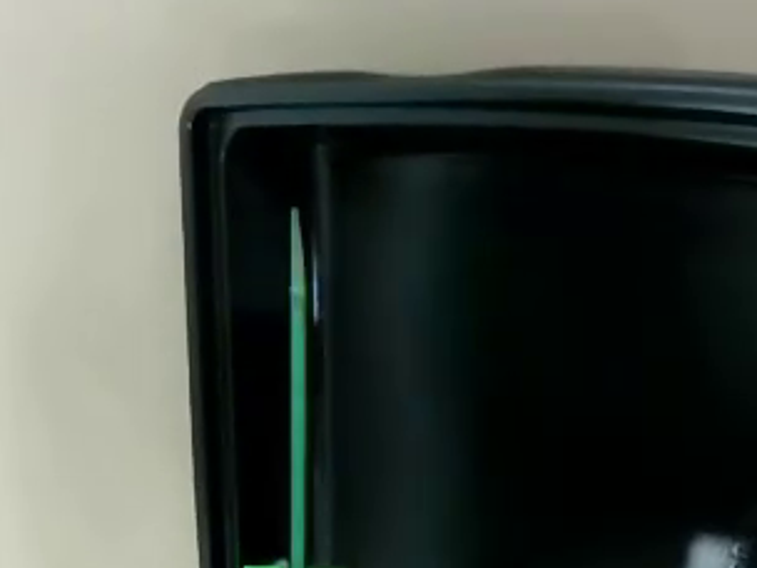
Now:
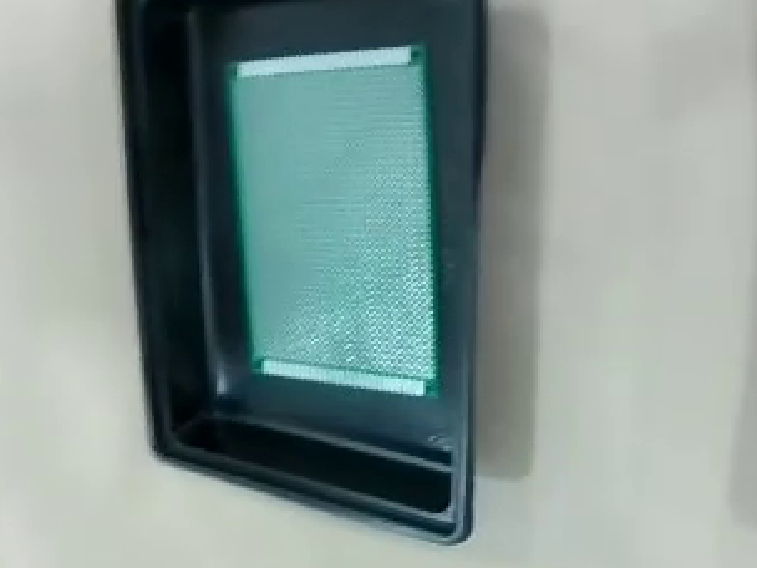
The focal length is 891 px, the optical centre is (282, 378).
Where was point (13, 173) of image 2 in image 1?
[71, 332]
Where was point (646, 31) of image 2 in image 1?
out of view
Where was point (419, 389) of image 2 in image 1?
out of view
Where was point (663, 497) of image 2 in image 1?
out of view
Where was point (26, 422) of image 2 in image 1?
out of view
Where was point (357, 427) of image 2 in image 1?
out of view
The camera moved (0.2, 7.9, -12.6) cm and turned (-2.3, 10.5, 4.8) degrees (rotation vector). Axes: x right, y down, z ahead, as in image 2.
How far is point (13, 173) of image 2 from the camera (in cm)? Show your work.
Match in image 1: (71, 332)
Lens distortion: too large to triangulate
Depth by eye ≈ 40.4 cm
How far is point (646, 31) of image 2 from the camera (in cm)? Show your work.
Match in image 1: out of view, so can't triangulate
Depth by eye ≈ 23.0 cm
